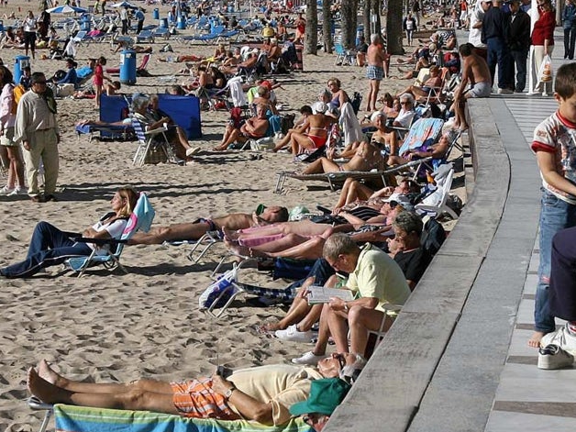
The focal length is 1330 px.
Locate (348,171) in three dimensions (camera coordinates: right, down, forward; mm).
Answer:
(647, -484, 14317)

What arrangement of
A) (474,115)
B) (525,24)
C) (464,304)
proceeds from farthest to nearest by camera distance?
(525,24)
(474,115)
(464,304)

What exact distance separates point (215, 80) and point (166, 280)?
16.7m

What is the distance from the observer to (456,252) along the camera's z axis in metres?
8.29

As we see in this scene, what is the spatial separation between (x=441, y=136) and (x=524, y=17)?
478cm

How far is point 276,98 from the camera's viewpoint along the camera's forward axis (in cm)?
2468

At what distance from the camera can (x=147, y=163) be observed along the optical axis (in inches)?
694

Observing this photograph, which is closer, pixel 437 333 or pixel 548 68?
pixel 437 333

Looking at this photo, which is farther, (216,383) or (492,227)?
(492,227)

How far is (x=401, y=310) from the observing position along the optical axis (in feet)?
22.7

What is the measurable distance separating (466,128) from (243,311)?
8.10 metres

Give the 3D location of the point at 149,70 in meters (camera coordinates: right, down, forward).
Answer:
(-3.82, -4.04, 36.75)

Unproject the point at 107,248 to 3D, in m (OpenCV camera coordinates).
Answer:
(-1.45, 0.26, 10.70)

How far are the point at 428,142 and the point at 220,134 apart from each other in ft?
20.7

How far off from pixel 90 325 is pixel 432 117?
30.7 feet

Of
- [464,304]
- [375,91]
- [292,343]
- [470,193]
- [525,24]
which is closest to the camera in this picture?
[464,304]

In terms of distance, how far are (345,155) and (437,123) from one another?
1.21 metres

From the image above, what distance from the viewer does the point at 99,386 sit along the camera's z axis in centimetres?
649

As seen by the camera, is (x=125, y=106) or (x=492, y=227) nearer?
(x=492, y=227)

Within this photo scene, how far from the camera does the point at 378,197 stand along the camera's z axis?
43.7 ft

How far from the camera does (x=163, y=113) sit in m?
18.6

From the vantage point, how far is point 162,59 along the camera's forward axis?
42.0 m

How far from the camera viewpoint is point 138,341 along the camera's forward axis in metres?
8.35
